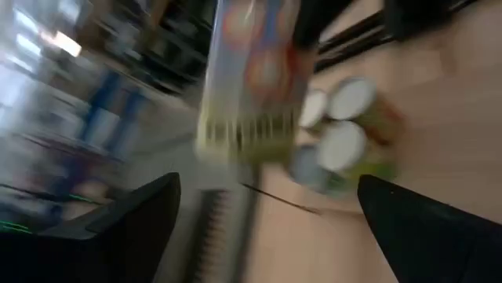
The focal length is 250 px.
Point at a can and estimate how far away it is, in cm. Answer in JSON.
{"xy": [358, 104], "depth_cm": 34.0}
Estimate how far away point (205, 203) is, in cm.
234.0
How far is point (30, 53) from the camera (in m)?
3.893
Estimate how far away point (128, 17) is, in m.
3.751
